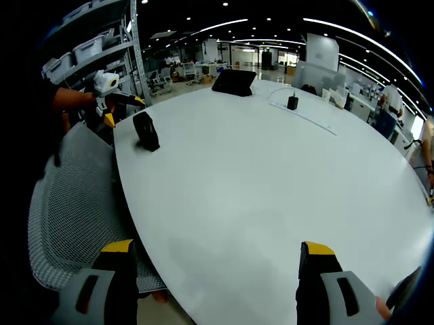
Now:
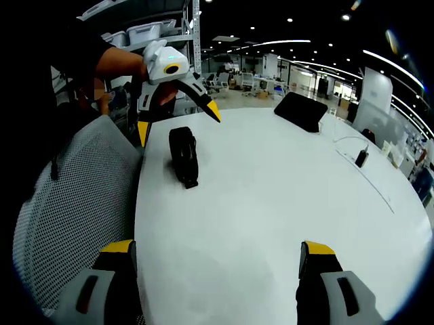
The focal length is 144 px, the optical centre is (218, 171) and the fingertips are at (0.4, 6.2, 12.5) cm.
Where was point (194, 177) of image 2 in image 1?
[156, 143]
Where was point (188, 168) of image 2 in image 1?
[151, 138]
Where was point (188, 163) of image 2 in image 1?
[150, 135]
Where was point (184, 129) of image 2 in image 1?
[143, 113]
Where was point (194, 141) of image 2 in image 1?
[151, 121]
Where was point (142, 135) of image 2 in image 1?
[111, 122]
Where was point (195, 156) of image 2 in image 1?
[154, 130]
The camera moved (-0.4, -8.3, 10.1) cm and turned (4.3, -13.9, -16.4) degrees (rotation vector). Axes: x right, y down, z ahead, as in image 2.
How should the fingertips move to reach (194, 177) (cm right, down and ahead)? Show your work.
Match in image 1: (156, 143)
Lens distortion: too large to triangulate
Estimated depth ~ 25.9 cm
Right of the camera = (x - centre x) * depth / focal length = (194 - 218) * 25.9 / 144 = -4.3 cm
Down from the camera = (y - centre y) * depth / focal length = (177 - 171) * 25.9 / 144 = 1.1 cm
Offset = (right, down, depth) - fingertips = (-4.3, 1.1, 25.9) - (0.4, 6.2, 12.5) = (-4.7, -5.1, 13.4) cm
Is that point where the fingertips would close? no
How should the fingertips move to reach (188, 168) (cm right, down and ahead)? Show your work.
Match in image 1: (151, 138)
Lens distortion: too large to triangulate
Estimated depth ~ 25.3 cm
Right of the camera = (x - centre x) * depth / focal length = (188 - 218) * 25.3 / 144 = -5.3 cm
Down from the camera = (y - centre y) * depth / focal length = (168 - 171) * 25.3 / 144 = -0.5 cm
Offset = (right, down, depth) - fingertips = (-5.3, -0.5, 25.3) - (0.4, 6.2, 12.5) = (-5.7, -6.7, 12.8) cm
Is that point where the fingertips would close? no
